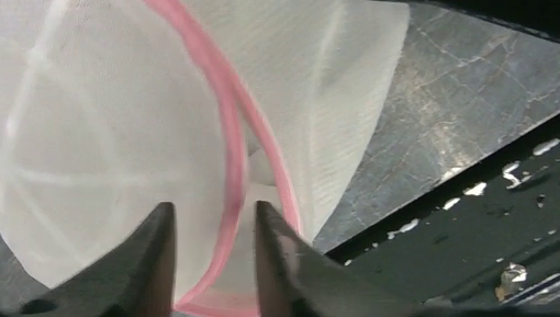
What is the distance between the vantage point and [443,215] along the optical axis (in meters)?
0.227

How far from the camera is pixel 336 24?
0.634 ft

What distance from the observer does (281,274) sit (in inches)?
3.59

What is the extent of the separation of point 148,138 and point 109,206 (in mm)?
35

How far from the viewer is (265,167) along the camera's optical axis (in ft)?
0.593

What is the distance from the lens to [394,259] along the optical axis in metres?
0.232

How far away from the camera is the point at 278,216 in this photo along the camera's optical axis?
0.424 ft

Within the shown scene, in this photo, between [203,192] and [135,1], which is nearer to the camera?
[135,1]

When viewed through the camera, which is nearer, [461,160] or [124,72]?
[124,72]

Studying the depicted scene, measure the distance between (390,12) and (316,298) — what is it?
0.492 ft

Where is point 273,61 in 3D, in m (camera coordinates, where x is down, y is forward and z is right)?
(-0.038, 0.186, -0.003)

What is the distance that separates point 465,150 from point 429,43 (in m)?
0.050

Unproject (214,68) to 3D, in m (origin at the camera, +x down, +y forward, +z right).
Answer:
(-0.029, 0.152, -0.021)

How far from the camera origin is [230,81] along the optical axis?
0.507 ft

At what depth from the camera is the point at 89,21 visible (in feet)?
0.499

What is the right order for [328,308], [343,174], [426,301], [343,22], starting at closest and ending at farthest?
1. [328,308]
2. [343,22]
3. [343,174]
4. [426,301]

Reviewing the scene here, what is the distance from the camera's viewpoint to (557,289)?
0.237 m

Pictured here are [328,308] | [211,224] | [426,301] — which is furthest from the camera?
[426,301]

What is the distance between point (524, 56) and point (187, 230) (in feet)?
0.514

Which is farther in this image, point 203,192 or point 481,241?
point 481,241

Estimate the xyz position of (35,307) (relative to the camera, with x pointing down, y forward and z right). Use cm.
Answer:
(2.3, 6.8, -3.7)

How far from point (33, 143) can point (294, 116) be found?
0.340 feet

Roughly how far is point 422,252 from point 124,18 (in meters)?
0.168
